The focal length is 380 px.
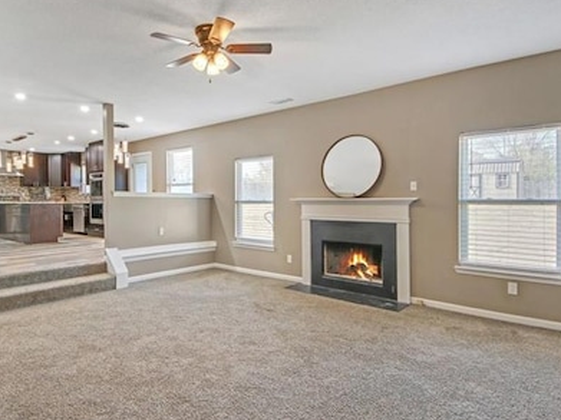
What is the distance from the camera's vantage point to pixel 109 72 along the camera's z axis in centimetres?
416

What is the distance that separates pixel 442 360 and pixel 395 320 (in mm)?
1015

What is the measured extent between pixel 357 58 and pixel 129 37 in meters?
2.18

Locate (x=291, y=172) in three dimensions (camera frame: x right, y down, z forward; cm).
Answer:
(15, -56, 590)

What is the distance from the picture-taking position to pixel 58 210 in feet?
25.2

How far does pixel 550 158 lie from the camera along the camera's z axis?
396 centimetres

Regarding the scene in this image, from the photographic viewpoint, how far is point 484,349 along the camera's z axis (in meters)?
3.36

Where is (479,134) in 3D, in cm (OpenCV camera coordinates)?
(209, -80, 430)

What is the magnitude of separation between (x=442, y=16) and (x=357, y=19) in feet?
2.10

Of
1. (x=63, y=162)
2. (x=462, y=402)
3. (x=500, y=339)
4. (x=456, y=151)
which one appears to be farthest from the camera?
(x=63, y=162)

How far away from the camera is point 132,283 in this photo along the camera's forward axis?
5504mm

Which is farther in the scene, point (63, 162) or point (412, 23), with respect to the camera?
point (63, 162)

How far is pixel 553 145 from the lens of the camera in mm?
3941

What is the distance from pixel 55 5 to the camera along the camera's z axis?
2.70m

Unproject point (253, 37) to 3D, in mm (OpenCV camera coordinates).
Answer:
(-256, -1514, 3403)

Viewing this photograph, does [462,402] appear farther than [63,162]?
No

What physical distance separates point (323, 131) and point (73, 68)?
326cm

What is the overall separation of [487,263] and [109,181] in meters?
4.98

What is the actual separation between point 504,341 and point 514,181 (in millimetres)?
1618

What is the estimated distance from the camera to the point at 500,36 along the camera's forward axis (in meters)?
3.52

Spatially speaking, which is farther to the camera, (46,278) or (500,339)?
(46,278)

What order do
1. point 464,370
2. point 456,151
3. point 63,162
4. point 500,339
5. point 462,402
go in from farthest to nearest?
point 63,162 → point 456,151 → point 500,339 → point 464,370 → point 462,402

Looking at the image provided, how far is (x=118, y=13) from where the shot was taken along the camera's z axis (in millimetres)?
2863
